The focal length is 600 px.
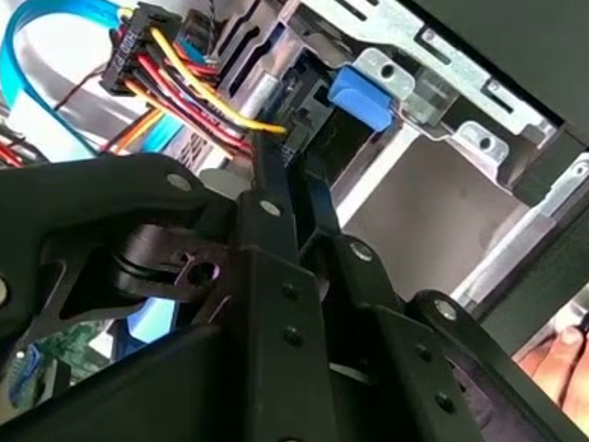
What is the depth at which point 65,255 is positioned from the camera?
0.296 feet

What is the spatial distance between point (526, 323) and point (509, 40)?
83 millimetres

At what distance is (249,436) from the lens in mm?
66

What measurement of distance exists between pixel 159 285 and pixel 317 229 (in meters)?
0.042

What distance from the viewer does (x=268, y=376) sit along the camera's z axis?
75 mm

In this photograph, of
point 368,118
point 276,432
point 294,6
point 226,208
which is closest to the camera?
point 276,432

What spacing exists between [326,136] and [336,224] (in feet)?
0.101

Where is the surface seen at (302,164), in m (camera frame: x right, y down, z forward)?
(0.002, -0.015, 0.158)

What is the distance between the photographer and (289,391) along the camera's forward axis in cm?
7.5

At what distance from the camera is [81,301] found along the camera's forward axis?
106 millimetres

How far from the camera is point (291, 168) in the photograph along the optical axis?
0.526 feet

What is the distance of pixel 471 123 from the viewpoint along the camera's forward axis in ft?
0.539

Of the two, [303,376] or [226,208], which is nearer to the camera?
[303,376]

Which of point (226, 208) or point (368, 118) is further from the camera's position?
point (368, 118)

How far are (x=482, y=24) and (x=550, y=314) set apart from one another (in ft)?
0.288

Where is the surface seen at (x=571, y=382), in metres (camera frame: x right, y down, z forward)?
(0.176, 0.103, 0.402)

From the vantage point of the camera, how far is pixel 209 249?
0.117 m

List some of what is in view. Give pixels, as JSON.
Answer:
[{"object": "flat blue data cable", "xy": [55, 2]}]
